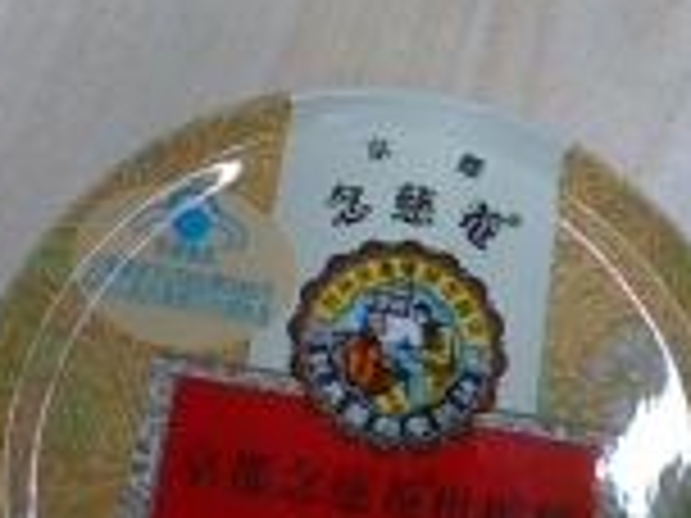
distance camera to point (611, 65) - 12.3 centimetres
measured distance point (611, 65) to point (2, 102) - 7.2 centimetres
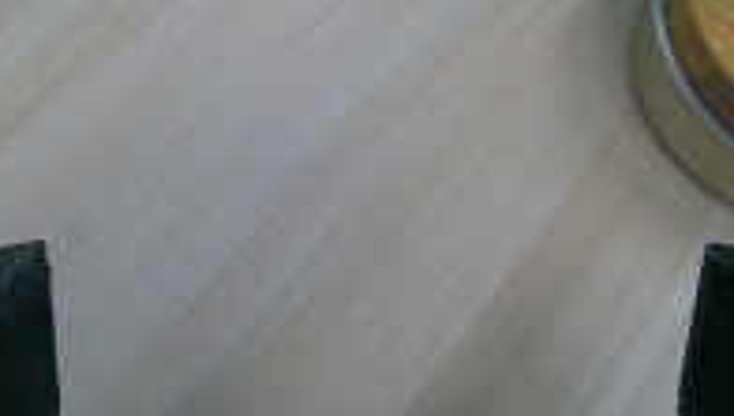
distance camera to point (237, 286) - 13.7 centimetres
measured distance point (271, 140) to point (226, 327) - 3.6 centimetres
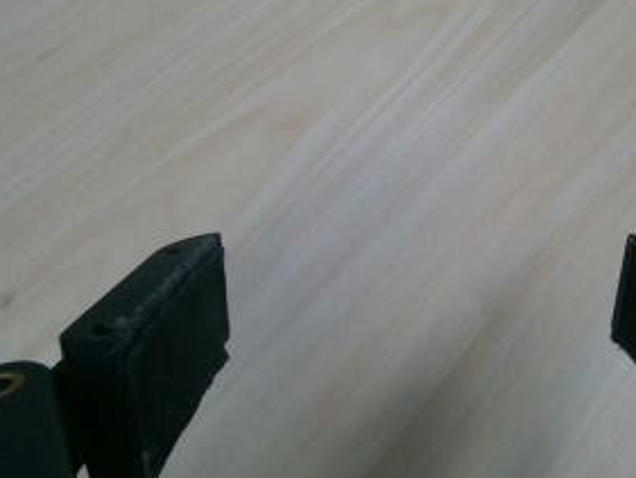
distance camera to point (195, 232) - 17.3 centimetres
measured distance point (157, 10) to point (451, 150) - 14.3 centimetres
